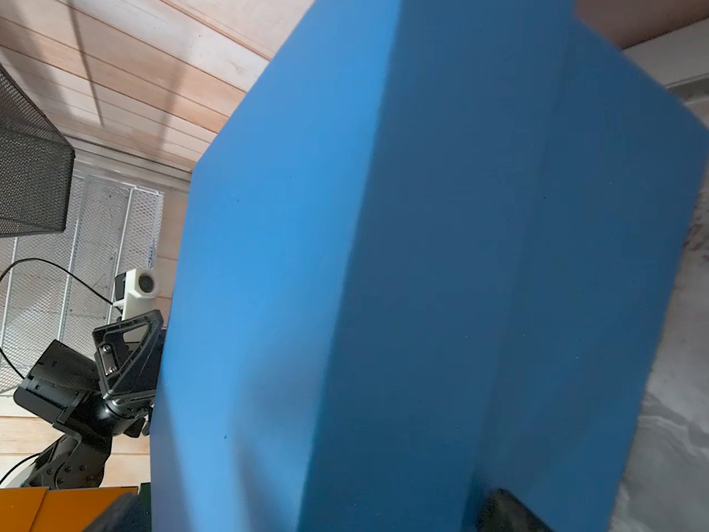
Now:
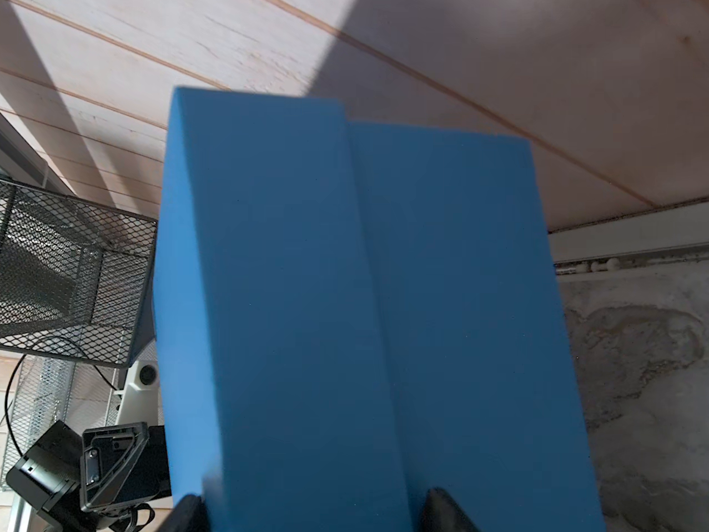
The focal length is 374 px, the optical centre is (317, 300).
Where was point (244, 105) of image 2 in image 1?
moved
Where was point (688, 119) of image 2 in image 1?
out of view
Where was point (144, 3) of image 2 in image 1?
out of view
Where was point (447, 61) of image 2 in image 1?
out of view
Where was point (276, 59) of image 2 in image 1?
out of view
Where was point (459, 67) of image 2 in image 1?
out of view
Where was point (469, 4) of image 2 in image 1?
out of view
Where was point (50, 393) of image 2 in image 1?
out of view
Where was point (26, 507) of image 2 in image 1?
out of view
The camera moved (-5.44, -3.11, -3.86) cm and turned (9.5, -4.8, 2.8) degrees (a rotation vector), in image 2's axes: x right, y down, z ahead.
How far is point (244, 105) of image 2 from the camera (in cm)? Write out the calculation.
In image 1: it moved, so can't triangulate
Depth ~ 8.4 cm
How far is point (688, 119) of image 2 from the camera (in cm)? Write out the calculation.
In image 1: out of view, so can't triangulate
Depth ~ 15.8 cm
